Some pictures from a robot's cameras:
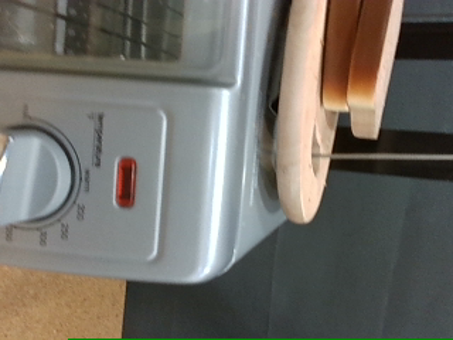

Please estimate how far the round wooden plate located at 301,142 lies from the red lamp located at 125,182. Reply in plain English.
A string stretched from the round wooden plate located at 301,142 to the red lamp located at 125,182 would measure 7.1 centimeters.

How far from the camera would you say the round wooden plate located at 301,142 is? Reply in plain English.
The round wooden plate located at 301,142 sits 17.4 centimeters from the camera.

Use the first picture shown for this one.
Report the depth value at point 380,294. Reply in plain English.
By my estimate, point 380,294 is 45.8 centimeters from the camera.

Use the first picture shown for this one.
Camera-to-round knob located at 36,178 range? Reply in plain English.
The camera is separated from the round knob located at 36,178 by 15.7 centimeters.

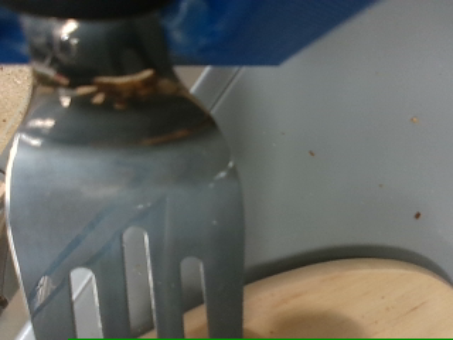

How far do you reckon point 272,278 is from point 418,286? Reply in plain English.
The Euclidean distance from point 272,278 to point 418,286 measures 5.6 centimeters.

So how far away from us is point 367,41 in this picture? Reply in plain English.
Point 367,41 sits 14.5 centimeters from the camera.

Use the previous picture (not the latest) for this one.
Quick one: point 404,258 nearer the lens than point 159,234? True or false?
false

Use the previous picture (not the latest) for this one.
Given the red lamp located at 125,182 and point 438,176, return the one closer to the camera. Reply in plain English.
When the red lamp located at 125,182 and point 438,176 are compared by distance to the camera, the closer is the red lamp located at 125,182.

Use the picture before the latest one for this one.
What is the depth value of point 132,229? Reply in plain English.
The distance from the camera to point 132,229 is 16.4 centimeters.

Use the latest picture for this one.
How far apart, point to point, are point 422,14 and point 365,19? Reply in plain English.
Straight-line distance, point 422,14 to point 365,19: 2.0 centimeters.

